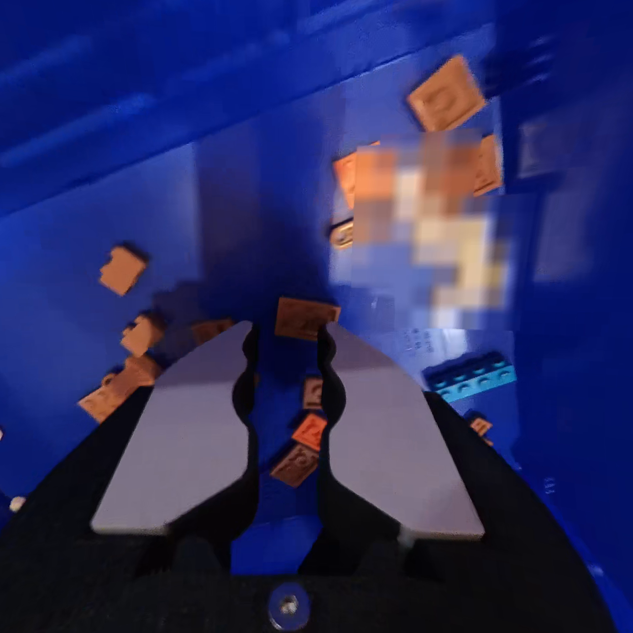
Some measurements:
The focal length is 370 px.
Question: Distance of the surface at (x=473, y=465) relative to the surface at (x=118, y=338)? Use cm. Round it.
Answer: Roughly 14 centimetres.

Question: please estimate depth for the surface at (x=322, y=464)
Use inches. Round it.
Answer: Roughly 3 inches.

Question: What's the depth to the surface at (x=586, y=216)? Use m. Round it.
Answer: Roughly 0.11 metres.

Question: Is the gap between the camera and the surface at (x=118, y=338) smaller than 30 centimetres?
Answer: Yep.

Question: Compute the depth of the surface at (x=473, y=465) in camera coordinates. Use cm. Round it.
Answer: Roughly 8 centimetres.

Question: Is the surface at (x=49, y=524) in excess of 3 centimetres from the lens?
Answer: Yep.

